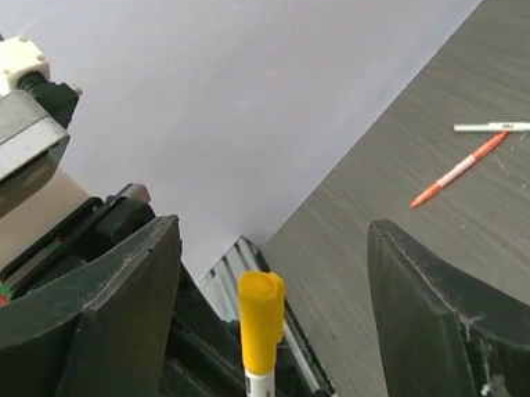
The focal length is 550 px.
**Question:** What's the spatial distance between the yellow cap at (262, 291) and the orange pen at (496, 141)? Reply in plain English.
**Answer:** About 509 mm, straight-line.

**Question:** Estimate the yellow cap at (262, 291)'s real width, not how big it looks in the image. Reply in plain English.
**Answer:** I'd put it at 13 mm.

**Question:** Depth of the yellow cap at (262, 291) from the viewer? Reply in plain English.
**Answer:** 157 mm from the camera.

